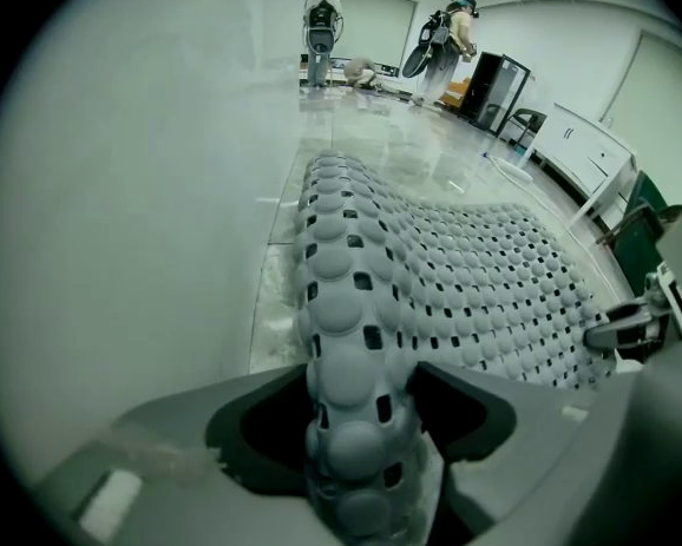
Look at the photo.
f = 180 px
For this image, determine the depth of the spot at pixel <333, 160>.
Roughly 15.3 cm.
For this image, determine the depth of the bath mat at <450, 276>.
Roughly 15.0 cm.
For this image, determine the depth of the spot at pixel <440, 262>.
Roughly 15.7 cm.
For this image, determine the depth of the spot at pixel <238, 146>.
Roughly 10.8 cm.
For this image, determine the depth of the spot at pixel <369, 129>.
Roughly 48.2 cm.
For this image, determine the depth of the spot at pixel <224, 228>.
Roughly 10.6 cm.
